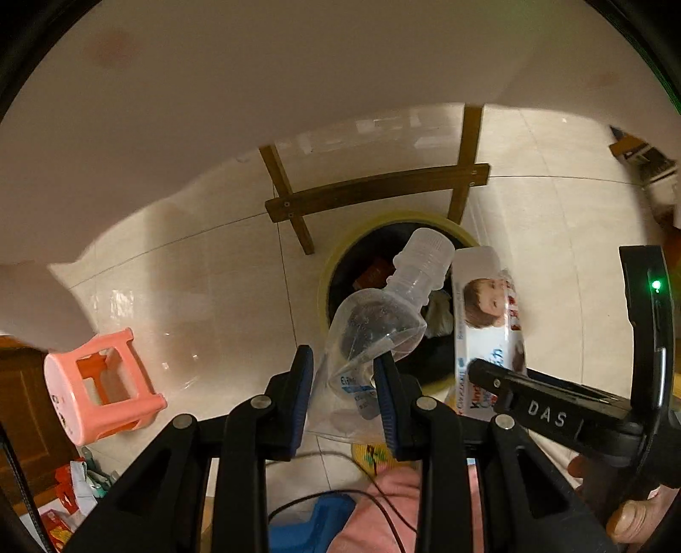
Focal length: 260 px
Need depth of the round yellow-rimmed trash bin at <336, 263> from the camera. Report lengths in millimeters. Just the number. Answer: 312
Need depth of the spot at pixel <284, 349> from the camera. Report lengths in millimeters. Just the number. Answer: 572
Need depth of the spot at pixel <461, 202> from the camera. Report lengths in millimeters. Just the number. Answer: 459
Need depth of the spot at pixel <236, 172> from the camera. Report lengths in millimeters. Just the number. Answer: 604
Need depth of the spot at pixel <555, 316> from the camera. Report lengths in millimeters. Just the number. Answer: 497
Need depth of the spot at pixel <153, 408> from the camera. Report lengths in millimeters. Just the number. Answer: 555
